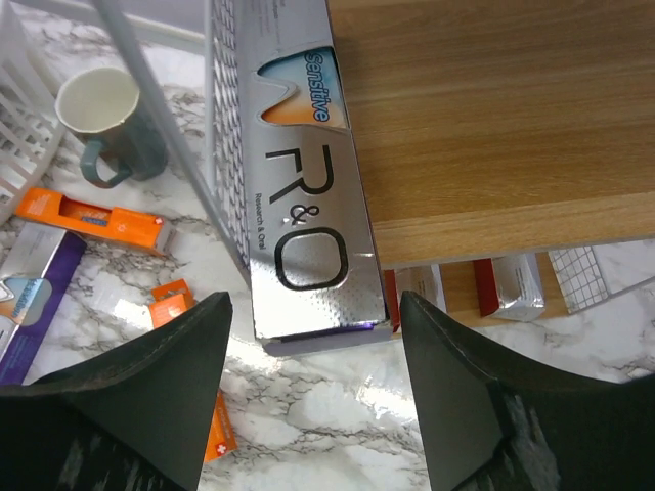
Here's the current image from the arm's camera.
- What's the range from the camera to the spot at (381, 381)?
A. 40.5 cm
B. 27.3 cm
C. 18.4 cm
- A. 40.5 cm
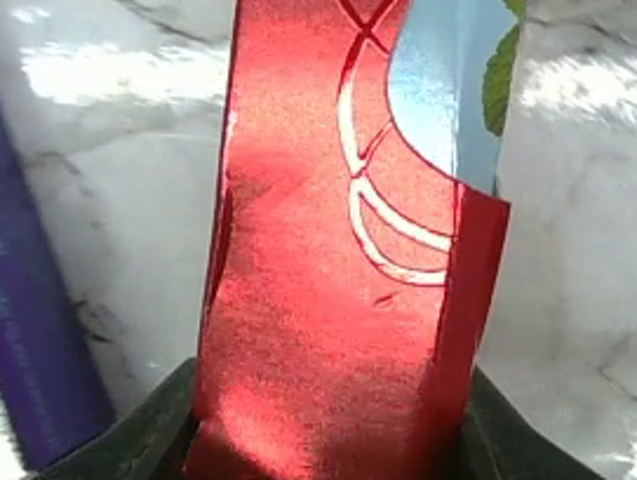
- What's the range from the camera to the spot at (551, 377)?
A. 28.2 cm
B. 20.1 cm
- B. 20.1 cm
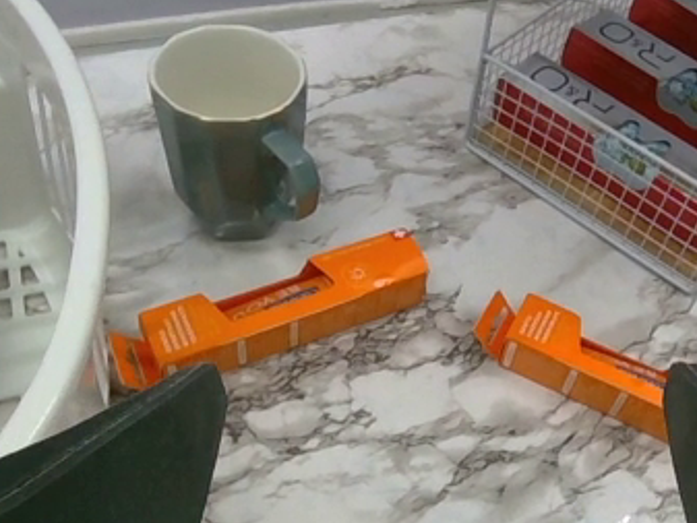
- What's the range from the camera to the spot at (553, 176)?
A. 34.9 cm
B. 55.4 cm
C. 21.9 cm
- B. 55.4 cm
